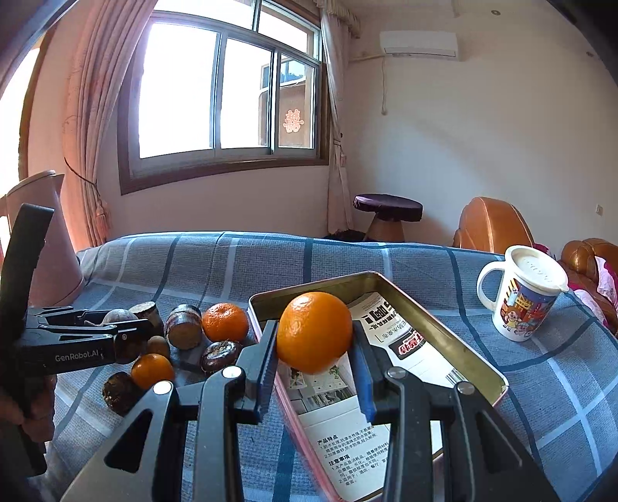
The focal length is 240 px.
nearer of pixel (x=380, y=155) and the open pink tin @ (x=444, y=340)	open pink tin @ (x=444, y=340)
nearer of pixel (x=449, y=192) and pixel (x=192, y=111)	pixel (x=192, y=111)
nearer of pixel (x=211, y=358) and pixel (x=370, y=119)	pixel (x=211, y=358)
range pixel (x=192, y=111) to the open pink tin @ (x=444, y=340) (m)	1.52
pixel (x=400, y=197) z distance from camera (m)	2.06
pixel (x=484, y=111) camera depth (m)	1.40
